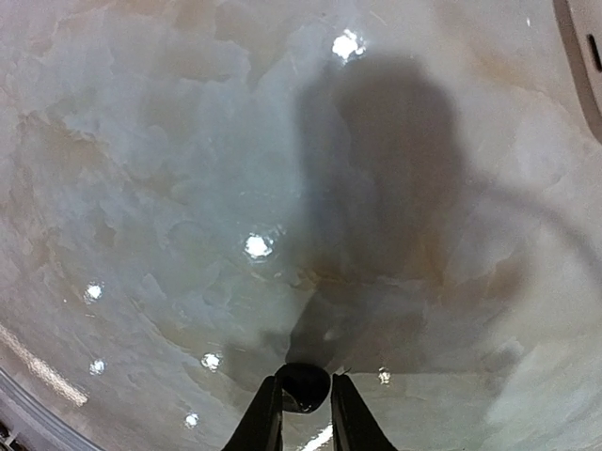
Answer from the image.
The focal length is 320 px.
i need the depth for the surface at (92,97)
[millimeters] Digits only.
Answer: 80
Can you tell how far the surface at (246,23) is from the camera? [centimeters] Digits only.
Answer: 6.7
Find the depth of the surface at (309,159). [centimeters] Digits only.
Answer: 7.7
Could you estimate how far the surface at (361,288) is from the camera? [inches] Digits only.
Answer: 3.5
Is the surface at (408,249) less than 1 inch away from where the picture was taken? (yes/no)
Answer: no
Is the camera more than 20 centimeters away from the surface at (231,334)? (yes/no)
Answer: no
